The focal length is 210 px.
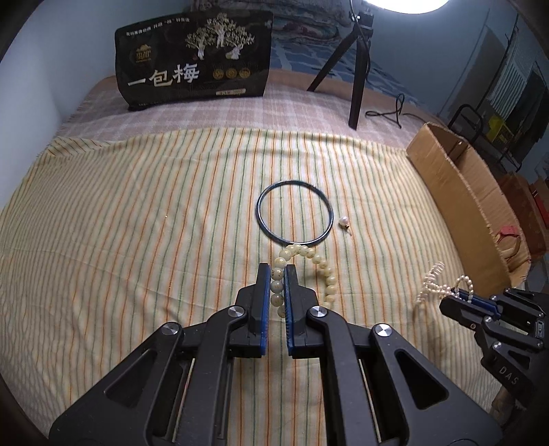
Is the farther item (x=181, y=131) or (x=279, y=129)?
(x=279, y=129)

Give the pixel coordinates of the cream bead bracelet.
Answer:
[311,261]

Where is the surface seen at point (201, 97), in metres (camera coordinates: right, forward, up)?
(-0.114, 0.275, 0.183)

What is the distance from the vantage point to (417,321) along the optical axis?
0.141 meters

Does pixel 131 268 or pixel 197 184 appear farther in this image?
pixel 197 184

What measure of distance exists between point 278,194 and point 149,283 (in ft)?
0.440

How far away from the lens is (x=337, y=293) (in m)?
0.151

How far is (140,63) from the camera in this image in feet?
0.641

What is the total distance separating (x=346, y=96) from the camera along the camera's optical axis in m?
0.367

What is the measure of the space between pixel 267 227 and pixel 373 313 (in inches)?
4.43

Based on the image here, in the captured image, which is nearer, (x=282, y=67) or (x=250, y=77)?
(x=250, y=77)

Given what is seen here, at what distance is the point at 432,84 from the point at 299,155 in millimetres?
2040

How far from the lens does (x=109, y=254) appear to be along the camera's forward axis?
0.133 metres

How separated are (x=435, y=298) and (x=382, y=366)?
0.166 m

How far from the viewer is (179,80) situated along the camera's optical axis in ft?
0.786

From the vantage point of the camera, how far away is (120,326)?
0.108 m

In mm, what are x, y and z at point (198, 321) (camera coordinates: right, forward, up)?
(-52, 125, -72)

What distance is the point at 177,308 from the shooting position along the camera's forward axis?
12.7cm
